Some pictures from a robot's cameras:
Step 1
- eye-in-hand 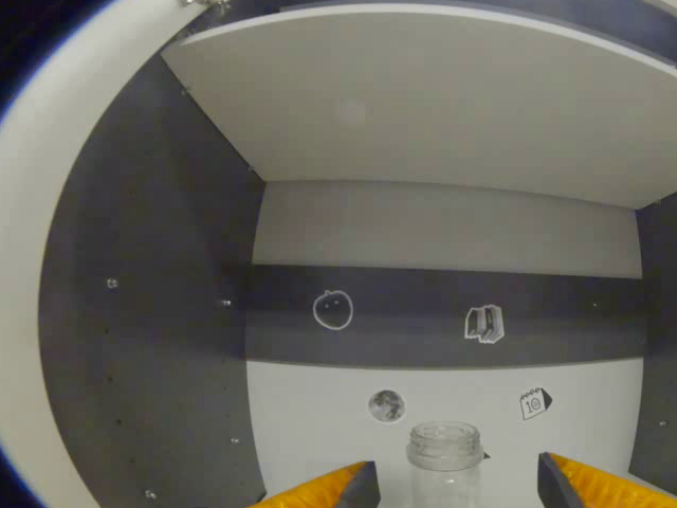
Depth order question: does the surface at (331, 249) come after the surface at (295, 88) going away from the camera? Yes
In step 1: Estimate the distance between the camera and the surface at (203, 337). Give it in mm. 289 mm
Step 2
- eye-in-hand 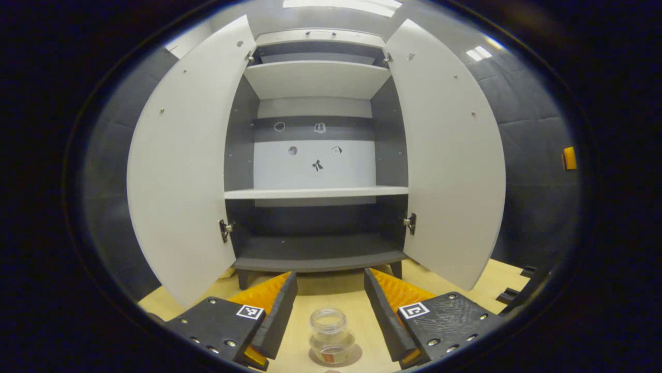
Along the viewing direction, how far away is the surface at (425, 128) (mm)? 313 mm
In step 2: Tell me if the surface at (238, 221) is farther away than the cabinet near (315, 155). No
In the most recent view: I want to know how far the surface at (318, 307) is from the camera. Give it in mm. 341 mm
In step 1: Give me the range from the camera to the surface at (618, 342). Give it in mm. 297 mm
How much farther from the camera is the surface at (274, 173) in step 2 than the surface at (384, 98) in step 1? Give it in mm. 397 mm
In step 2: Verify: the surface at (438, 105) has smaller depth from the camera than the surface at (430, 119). Yes
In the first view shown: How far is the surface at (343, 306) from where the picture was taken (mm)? 367 mm
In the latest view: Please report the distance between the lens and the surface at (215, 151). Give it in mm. 305 mm
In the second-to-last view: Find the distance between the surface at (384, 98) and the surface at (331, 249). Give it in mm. 199 mm
